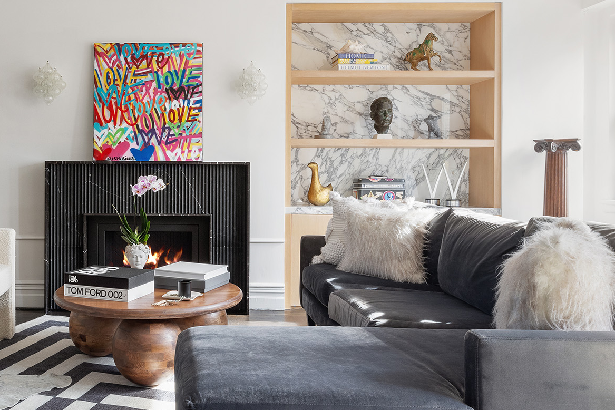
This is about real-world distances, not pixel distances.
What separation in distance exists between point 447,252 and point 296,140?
1905 millimetres

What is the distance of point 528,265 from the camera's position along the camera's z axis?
7.16ft

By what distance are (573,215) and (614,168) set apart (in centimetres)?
41

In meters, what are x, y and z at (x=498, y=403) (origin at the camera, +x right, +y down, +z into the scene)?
(0.44, 0.47, 1.78)

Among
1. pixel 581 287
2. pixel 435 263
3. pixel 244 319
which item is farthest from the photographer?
pixel 244 319

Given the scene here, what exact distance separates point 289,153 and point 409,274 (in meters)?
1.90

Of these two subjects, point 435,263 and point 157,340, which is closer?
point 157,340

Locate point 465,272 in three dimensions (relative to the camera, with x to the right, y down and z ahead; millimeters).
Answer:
(638, 278, 3091)

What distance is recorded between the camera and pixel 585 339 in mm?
1825

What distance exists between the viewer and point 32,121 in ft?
15.1

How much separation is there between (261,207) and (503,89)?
190 centimetres

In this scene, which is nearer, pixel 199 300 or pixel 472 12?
pixel 199 300

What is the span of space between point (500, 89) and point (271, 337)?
353 centimetres

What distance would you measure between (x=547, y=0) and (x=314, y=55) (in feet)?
5.37

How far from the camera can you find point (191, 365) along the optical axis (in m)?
1.90

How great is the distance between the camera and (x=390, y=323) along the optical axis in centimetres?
269

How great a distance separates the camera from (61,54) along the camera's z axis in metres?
4.60

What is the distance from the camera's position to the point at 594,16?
5.24m

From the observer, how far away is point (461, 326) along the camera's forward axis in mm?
2666

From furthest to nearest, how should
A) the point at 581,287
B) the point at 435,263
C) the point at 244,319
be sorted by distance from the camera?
the point at 244,319
the point at 435,263
the point at 581,287

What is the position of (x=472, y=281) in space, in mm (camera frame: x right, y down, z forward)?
(649, 309, 3009)

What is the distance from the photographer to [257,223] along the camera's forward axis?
4898 millimetres
